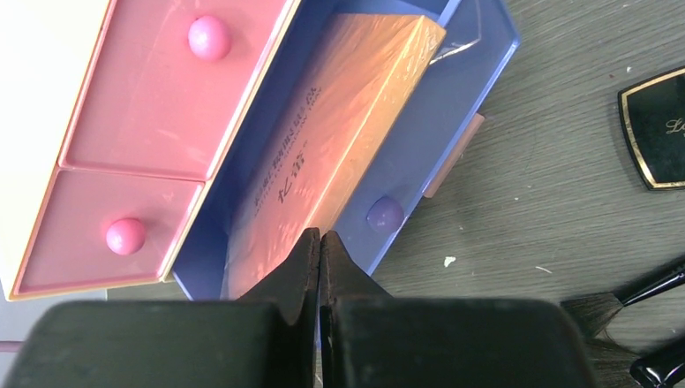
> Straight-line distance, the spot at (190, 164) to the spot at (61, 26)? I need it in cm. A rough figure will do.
8 cm
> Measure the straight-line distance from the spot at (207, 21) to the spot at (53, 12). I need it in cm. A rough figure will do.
8 cm
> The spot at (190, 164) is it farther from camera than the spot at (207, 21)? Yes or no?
Yes
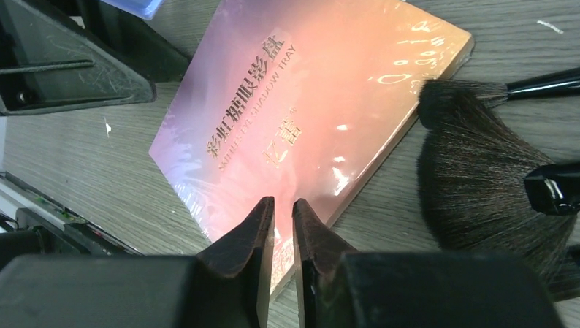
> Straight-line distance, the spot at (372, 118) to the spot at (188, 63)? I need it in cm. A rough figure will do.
15 cm
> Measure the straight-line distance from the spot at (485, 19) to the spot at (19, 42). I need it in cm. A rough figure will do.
23 cm
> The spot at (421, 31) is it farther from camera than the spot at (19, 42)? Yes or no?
No
